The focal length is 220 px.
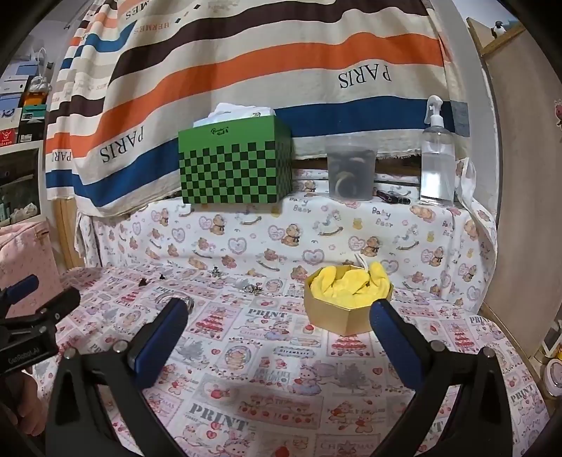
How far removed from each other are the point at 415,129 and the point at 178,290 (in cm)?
52.1

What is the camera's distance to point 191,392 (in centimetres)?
15.2

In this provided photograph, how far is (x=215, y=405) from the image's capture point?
143mm

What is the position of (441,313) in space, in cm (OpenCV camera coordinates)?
(25.2, 11.8, 24.8)

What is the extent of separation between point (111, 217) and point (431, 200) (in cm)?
75.3

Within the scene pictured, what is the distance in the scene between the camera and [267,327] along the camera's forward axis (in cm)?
25.5

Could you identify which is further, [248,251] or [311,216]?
[248,251]

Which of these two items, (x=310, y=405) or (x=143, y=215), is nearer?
(x=310, y=405)

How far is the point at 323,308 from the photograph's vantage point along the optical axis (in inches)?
9.67

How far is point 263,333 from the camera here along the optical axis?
24.5 cm

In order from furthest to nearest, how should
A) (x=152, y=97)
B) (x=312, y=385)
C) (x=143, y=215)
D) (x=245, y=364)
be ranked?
1. (x=143, y=215)
2. (x=152, y=97)
3. (x=245, y=364)
4. (x=312, y=385)

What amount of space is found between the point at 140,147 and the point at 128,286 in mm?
284

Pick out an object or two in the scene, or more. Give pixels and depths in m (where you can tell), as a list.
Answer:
- small charm [216, 270]: 0.403 m
- gold octagonal box [346, 309]: 0.225 m
- wooden board [519, 175]
- green checkered box [235, 165]: 0.310 m
- clear tub [351, 172]
- spray bottle [437, 158]: 0.296 m

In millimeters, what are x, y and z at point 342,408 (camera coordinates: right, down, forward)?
(55, 149, 138)

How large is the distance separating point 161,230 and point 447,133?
1.959 ft

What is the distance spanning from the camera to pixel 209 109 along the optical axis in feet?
1.271

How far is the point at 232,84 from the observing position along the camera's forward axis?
360 mm

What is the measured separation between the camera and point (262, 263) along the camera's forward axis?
0.381 metres
